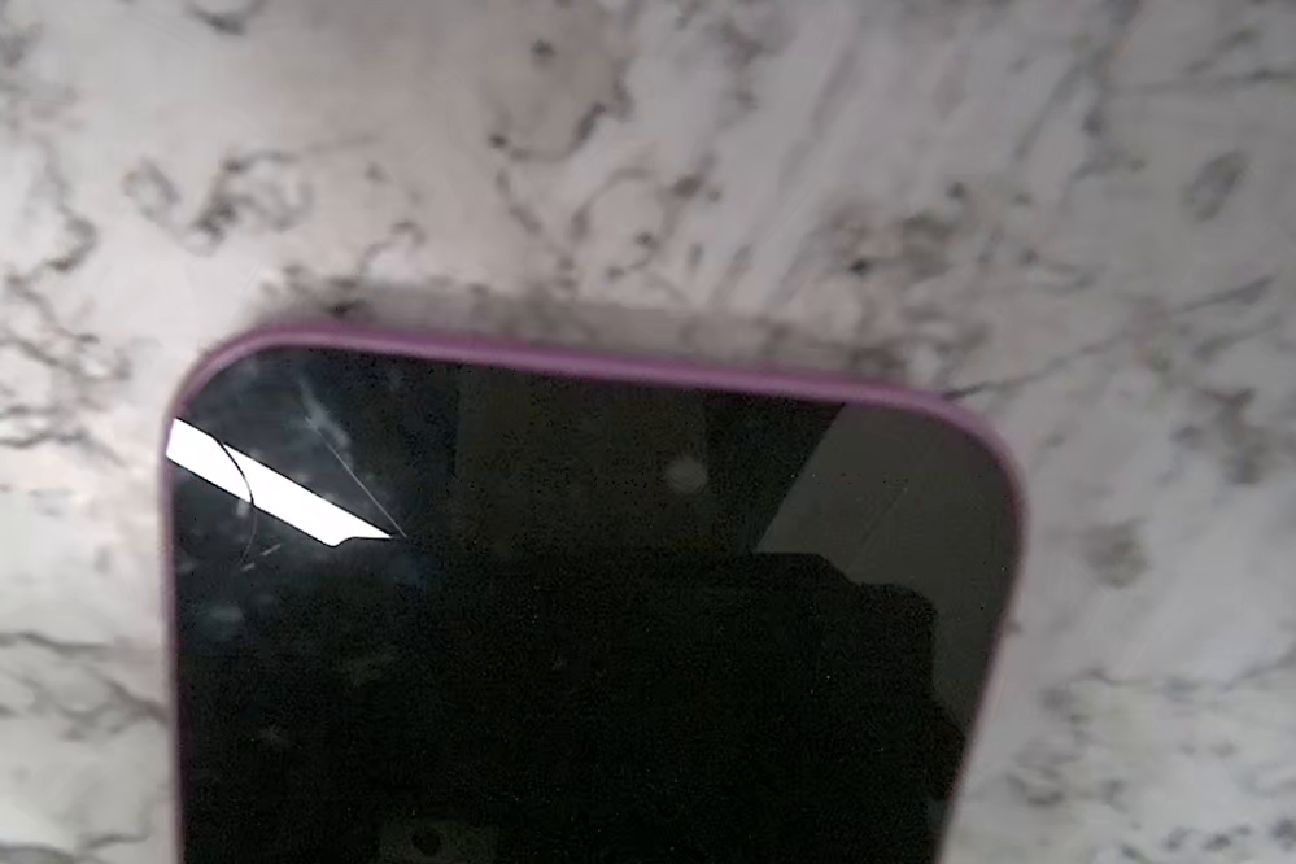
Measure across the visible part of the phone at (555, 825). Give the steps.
Physical span ≈ 7.2 cm
Opposite edges: (180, 825), (943, 825)
Span in the image = 943 − 180 = 763 px
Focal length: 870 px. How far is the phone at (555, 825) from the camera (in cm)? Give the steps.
Distance = focal length × physical span / span in the image = 870 × 7.2 / 763 = 8.2 cm
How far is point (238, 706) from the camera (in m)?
0.078
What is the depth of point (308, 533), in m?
0.074
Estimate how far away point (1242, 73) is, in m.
0.071
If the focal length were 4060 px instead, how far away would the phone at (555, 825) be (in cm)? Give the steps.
Distance = focal length × physical span / span in the image = 4060 × 7.2 / 763 = 38.3 cm
